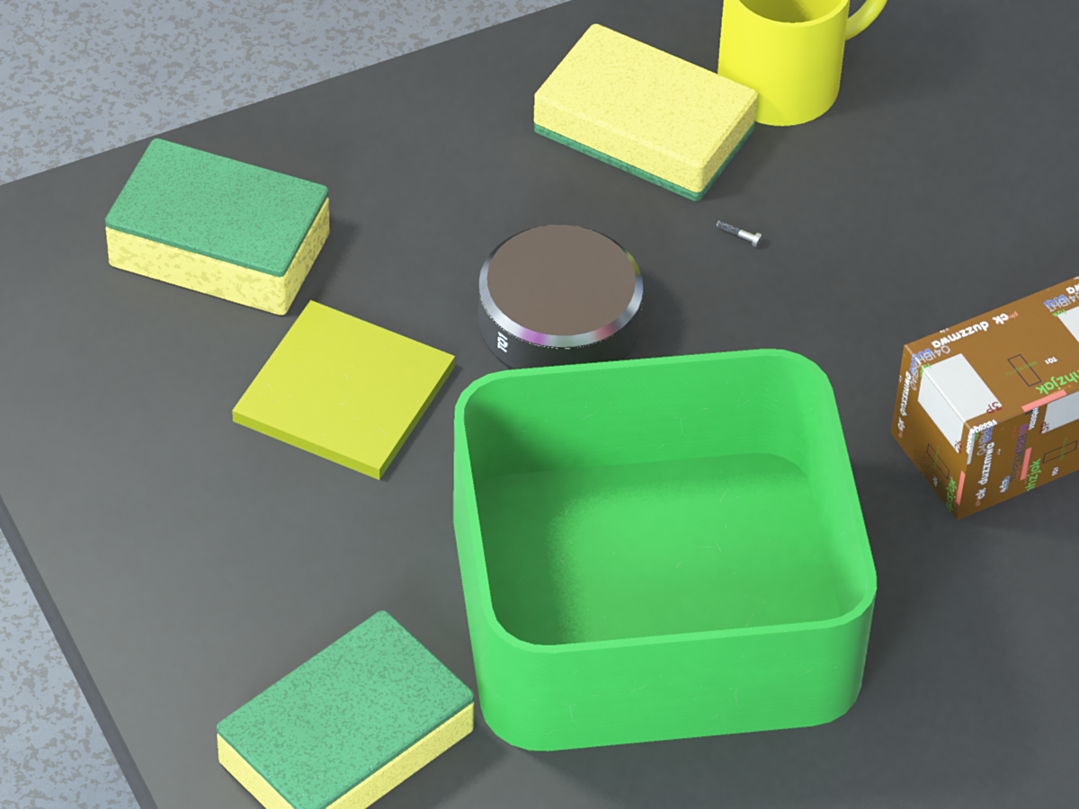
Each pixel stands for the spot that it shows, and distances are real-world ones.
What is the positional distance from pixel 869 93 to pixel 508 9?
1019mm

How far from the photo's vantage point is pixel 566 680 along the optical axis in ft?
5.663

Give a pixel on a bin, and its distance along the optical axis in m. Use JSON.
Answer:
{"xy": [660, 549], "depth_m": 1.844}

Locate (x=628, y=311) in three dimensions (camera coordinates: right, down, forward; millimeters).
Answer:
(46, -48, 1904)

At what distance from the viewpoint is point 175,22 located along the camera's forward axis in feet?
9.915

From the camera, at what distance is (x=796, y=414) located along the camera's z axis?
1.854 meters

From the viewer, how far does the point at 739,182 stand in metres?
2.010

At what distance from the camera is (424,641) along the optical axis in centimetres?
180.8

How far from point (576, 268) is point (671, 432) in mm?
112

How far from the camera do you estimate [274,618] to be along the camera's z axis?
71.43 inches

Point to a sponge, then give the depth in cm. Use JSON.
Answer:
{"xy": [218, 226], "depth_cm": 193.1}

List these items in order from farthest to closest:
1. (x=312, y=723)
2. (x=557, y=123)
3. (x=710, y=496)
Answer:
(x=557, y=123) → (x=710, y=496) → (x=312, y=723)

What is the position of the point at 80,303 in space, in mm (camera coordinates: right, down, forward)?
(-241, -53, 1943)

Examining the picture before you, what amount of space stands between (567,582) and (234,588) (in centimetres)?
16.4

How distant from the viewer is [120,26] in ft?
9.901

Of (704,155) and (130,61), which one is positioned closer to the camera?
(704,155)

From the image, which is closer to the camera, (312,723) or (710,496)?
(312,723)

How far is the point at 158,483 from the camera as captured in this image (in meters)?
1.867

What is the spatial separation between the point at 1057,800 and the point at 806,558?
180mm
